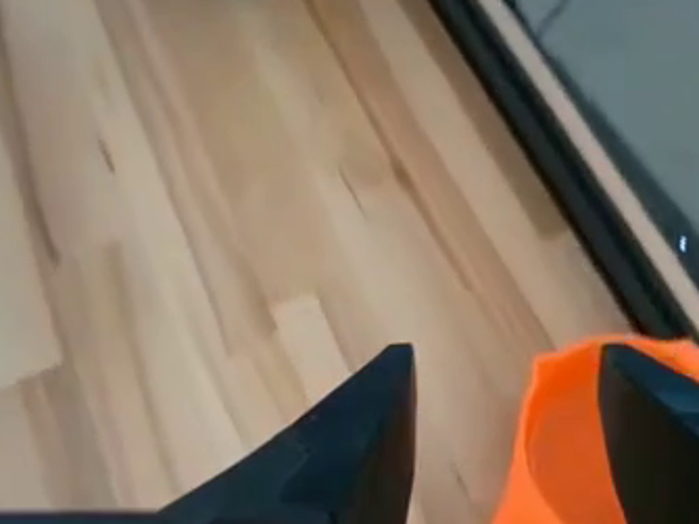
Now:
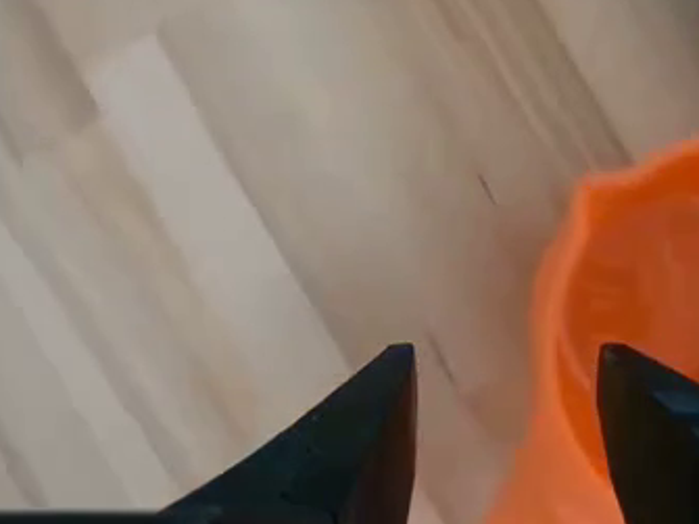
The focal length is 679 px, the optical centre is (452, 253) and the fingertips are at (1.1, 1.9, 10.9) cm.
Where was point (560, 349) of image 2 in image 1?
[528, 454]
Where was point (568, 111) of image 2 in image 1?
[529, 335]
